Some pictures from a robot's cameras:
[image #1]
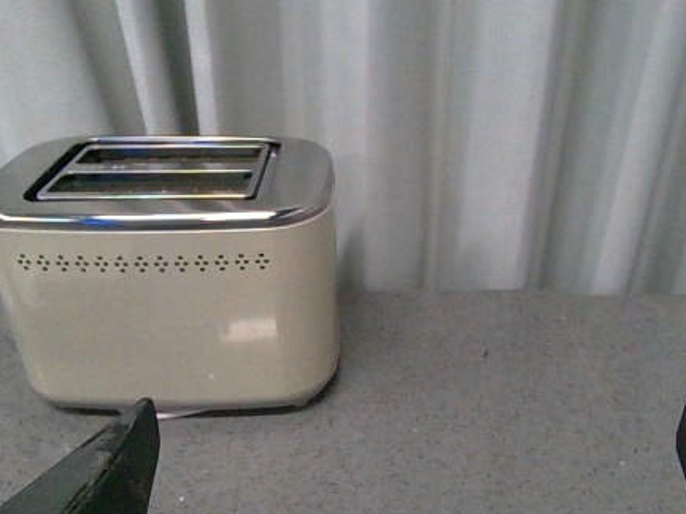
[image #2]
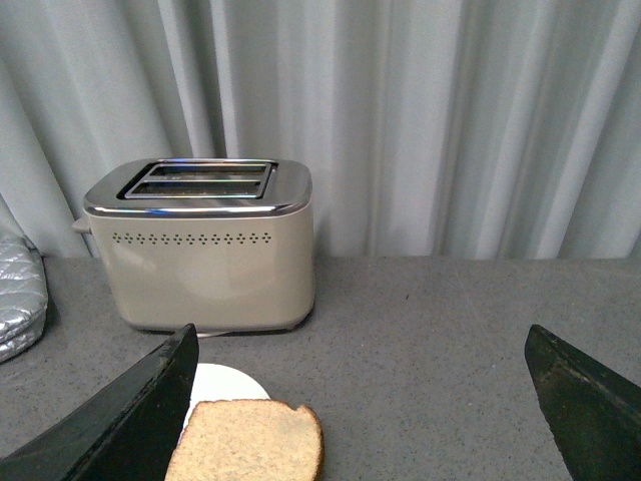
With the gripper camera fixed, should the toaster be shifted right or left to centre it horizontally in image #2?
right
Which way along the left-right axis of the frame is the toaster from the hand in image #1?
left
